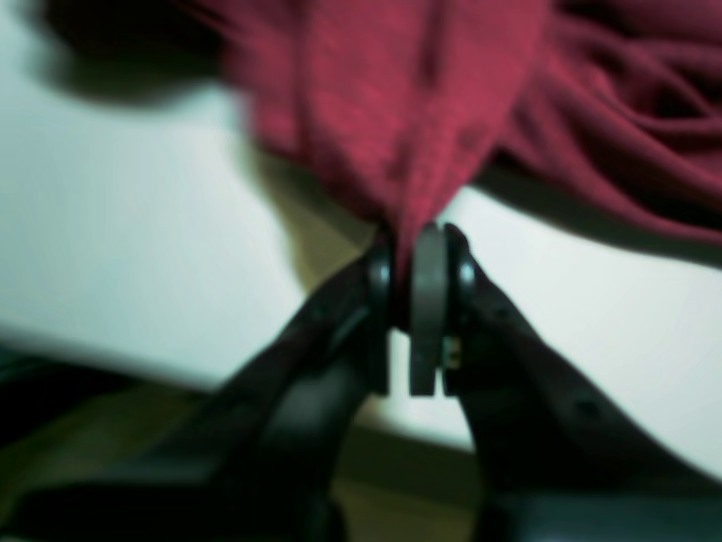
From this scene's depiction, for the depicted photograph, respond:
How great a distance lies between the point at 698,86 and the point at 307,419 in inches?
6.65

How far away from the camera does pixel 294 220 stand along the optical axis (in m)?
0.160

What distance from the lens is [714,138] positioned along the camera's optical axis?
12.8 centimetres

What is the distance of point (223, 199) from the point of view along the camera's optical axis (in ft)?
0.533

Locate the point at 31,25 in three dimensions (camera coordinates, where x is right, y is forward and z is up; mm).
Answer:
(-121, 165, 90)

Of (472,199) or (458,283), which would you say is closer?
(458,283)

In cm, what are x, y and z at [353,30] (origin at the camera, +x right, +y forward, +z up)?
(-0.2, 13.6, 7.9)

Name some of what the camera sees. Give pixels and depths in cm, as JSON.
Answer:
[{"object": "table", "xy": [73, 226], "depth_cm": 16.9}, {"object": "t-shirt", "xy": [674, 112], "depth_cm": 13.2}]

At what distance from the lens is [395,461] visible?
15.8 centimetres

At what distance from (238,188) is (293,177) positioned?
21 mm

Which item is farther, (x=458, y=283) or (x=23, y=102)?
(x=23, y=102)

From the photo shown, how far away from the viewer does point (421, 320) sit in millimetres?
98

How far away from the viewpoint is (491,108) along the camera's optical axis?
12.5cm

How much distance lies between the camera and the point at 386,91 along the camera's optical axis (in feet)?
0.442

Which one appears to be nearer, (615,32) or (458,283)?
(458,283)

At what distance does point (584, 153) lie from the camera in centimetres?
13.2

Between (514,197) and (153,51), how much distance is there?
145 mm

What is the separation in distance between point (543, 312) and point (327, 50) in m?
0.121
